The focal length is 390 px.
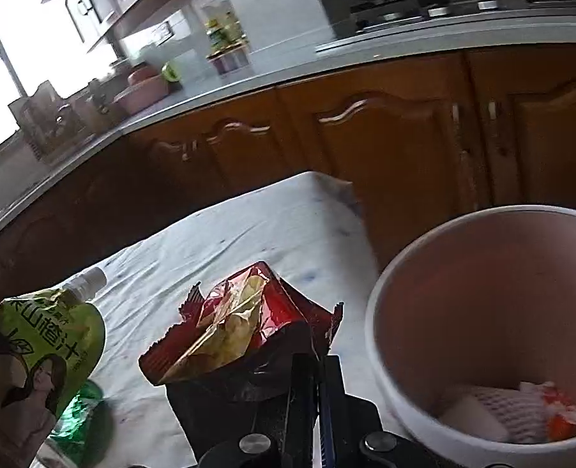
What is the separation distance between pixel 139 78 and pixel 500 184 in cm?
185.1

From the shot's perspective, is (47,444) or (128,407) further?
(128,407)

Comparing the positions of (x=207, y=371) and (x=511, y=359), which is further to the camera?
(x=511, y=359)

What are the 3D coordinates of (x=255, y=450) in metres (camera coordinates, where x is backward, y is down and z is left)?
(-0.073, 0.045, 0.007)

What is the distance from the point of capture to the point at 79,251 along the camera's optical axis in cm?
138.9

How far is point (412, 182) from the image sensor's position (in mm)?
811

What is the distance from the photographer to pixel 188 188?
4.619 ft

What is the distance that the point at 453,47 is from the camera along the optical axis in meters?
0.56

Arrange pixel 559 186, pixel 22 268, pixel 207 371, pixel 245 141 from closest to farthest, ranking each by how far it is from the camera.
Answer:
1. pixel 207 371
2. pixel 559 186
3. pixel 245 141
4. pixel 22 268

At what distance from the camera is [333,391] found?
0.10 m

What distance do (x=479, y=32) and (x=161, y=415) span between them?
26.04 inches

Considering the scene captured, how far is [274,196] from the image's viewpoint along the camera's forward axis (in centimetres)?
50.4

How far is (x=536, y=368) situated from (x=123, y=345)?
422 millimetres

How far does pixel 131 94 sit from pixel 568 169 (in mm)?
1892

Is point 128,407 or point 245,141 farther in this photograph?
point 245,141

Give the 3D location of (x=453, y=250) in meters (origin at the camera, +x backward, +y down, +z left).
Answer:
(-0.287, 0.012, -0.128)

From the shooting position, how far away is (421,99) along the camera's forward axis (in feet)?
2.22

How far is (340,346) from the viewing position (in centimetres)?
26.0

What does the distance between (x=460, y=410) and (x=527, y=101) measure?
0.53 metres

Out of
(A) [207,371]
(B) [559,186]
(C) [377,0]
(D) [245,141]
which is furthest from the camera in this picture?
(D) [245,141]

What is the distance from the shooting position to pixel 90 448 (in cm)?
26.3

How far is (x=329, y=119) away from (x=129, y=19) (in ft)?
4.60

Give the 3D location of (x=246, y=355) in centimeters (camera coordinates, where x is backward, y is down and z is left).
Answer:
(-11.2, 3.6, 1.2)
